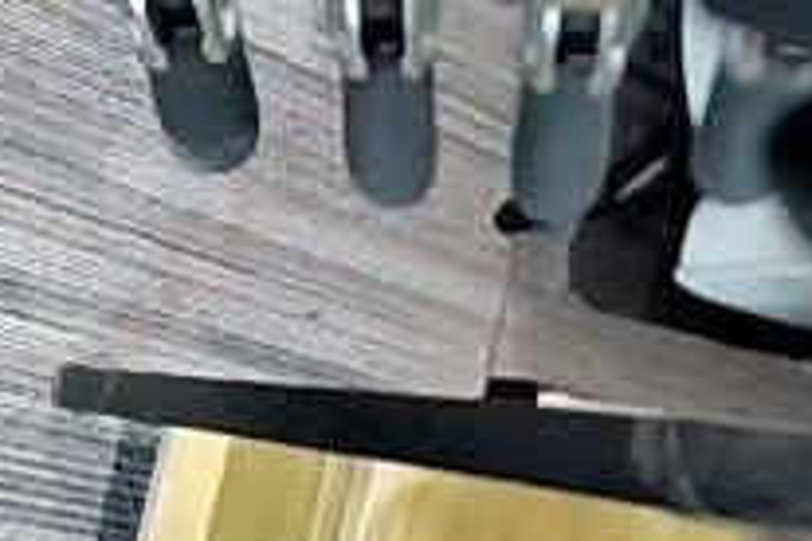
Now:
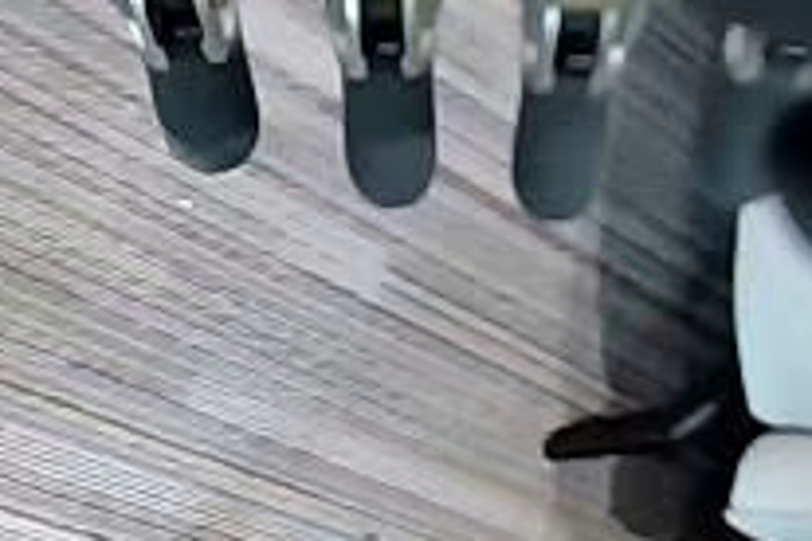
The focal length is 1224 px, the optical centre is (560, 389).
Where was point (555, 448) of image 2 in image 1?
[506, 219]
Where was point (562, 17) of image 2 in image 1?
on the gripper
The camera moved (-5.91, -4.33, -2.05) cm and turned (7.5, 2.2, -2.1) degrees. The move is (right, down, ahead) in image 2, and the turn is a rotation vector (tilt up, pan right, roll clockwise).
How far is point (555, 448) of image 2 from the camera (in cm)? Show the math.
Match in image 1: (506, 219)
Lens distortion: small
With the camera's turn undone = (506, 219) rotated by (-7.5, -2.2, 2.1) degrees = (463, 377)
Shift in x = 463 - 555 = -92 px
Pixels from centre = 463 - 560 = -97 px
Depth = (focal length × move right - pixels from centre × move ahead) / shift = (1224 × (-5.91) - (-97) × (-2.05)) / (-92) = (-7233.84 - 198.85) / (-92) = -7432.69 / (-92) = 80.8 cm
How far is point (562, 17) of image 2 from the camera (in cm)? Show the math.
Match in image 1: it moves with the camera, so can't triangulate
Estimated depth ≈ 14.8 cm
